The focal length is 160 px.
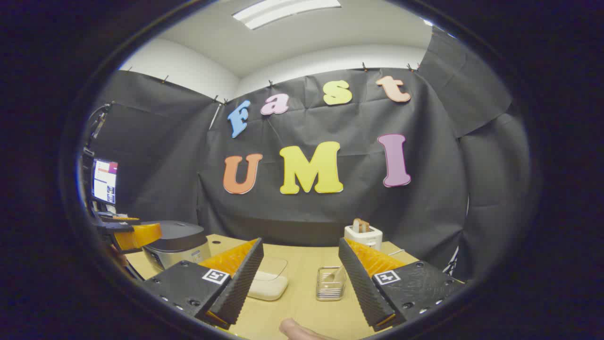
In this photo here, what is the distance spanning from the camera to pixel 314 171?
0.83 metres

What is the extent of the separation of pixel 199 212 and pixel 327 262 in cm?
105.3

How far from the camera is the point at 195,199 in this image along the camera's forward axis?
1054mm

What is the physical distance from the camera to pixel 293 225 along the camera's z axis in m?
0.82

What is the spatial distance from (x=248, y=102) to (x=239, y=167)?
27.46 inches

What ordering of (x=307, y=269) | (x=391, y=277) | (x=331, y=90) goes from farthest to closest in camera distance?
(x=331, y=90), (x=307, y=269), (x=391, y=277)

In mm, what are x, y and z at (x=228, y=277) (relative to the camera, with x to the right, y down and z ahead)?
(-42, 62, 68)

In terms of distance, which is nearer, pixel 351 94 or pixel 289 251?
pixel 289 251

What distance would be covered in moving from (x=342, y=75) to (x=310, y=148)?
0.72 m

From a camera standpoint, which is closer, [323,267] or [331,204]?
[323,267]

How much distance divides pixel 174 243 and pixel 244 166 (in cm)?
78.8

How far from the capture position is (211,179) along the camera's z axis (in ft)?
3.46

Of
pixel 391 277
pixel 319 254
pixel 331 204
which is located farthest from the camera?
pixel 331 204

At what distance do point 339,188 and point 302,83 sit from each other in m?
0.94

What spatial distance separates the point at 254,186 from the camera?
948 mm

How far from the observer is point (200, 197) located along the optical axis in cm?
106.5

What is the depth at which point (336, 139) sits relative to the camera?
2.650 feet

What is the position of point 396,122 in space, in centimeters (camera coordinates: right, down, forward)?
(53.0, -37.9, 66.4)

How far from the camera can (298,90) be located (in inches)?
38.44

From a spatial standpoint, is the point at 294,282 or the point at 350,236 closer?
the point at 294,282

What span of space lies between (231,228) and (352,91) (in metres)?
1.33

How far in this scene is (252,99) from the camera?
1.14 m

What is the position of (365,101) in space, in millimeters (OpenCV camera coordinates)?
(408, -570, 765)
